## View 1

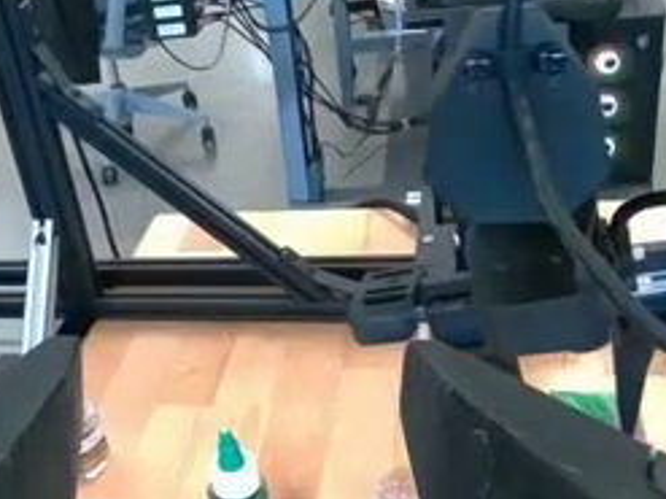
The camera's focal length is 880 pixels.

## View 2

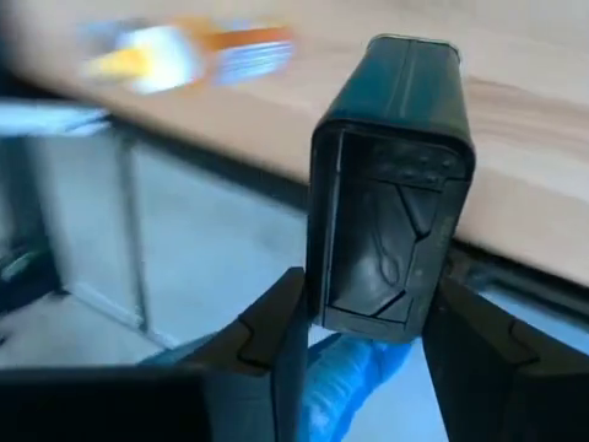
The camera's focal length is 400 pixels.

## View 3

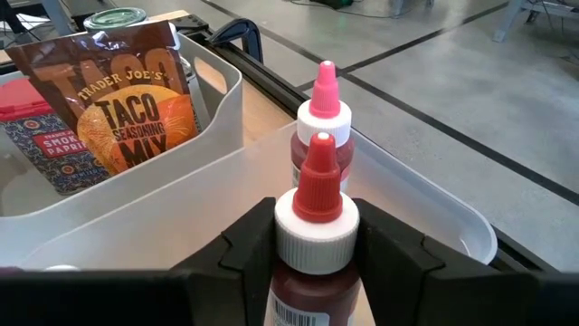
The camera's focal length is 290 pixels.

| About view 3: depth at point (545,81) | 191 centimeters |
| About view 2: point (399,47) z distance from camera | 11 centimeters |
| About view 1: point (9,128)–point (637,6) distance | 202 centimeters |
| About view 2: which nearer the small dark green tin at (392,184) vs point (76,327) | the small dark green tin at (392,184) |
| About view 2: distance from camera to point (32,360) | 342 centimeters |
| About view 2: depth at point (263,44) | 24 centimeters |
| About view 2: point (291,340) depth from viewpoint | 8 centimeters |
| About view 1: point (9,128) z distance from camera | 69 centimeters |
